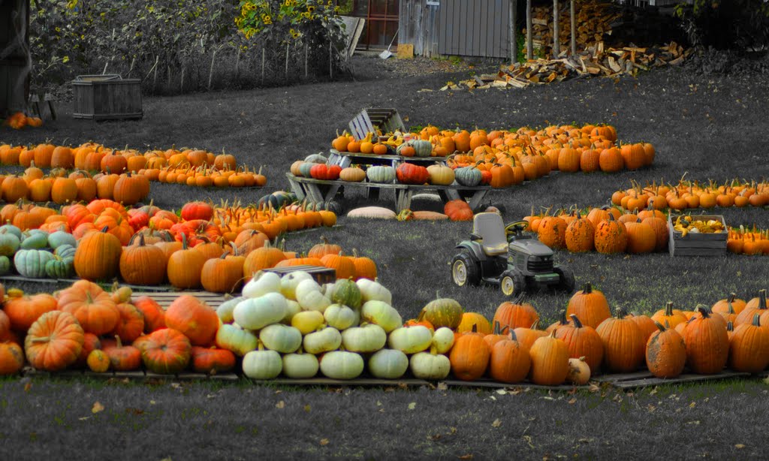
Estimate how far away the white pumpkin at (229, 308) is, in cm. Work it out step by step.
Endpoints: (237, 296), (223, 323)
Real size ≈ 18.8 cm
Apparent size = √((237 − 223)² + (323 − 296)²) = 30 px
Focal length ≈ 2040 px
Depth = focal length × real size / apparent size = 2040 × 18.8 / 30 = 1278.4 cm
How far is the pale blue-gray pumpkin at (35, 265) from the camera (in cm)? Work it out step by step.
Endpoints: (13, 258), (53, 258)
Real size ≈ 30.8 cm
Apparent size = 53 − 13 = 40 px
Depth = focal length × real size / apparent size = 2040 × 30.8 / 40 = 1570.8 cm
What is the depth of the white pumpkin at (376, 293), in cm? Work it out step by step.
Endpoints: (355, 281), (391, 303)
Real size ≈ 27.6 cm
Apparent size = √((391 − 355)² + (303 − 281)²) = 42 px
Depth = focal length × real size / apparent size = 2040 × 27.6 / 42 = 1340.6 cm
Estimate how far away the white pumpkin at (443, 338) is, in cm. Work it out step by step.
Endpoints: (443, 327), (443, 354)
Real size ≈ 17.3 cm
Apparent size = 354 − 327 = 27 px
Depth = focal length × real size / apparent size = 2040 × 17.3 / 27 = 1307.1 cm
